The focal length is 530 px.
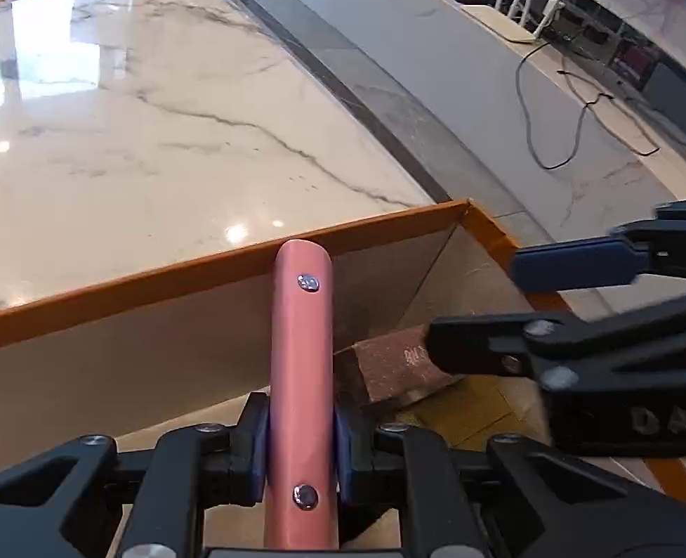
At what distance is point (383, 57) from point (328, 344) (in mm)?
1508

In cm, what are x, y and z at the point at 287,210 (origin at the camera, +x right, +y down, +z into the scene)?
(-3.9, -4.9, 36.9)

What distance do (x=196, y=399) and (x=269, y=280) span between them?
0.259ft

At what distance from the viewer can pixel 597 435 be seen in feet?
0.311

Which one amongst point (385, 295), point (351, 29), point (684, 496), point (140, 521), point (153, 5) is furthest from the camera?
point (351, 29)

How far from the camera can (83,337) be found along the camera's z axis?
159mm

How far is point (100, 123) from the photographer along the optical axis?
376mm

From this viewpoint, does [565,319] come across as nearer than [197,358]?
Yes

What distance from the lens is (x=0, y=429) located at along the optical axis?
167 mm

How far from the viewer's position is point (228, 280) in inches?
7.16

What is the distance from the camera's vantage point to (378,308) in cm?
25.7

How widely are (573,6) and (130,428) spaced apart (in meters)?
1.402

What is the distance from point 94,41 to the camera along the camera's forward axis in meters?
0.460

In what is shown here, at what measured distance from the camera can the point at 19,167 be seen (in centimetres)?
32.1

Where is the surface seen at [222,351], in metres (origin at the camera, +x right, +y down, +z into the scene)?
(-0.050, 0.030, 0.214)

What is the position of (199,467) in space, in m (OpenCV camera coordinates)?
(-0.025, 0.034, 0.087)

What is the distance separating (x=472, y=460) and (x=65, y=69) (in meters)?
0.487

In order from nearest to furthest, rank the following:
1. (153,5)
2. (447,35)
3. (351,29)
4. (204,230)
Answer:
(204,230)
(153,5)
(447,35)
(351,29)

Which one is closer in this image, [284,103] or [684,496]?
[684,496]

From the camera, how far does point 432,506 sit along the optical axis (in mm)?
69

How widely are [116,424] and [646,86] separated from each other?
1.461 metres

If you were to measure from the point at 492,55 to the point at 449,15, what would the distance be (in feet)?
0.589

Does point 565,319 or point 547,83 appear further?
point 547,83
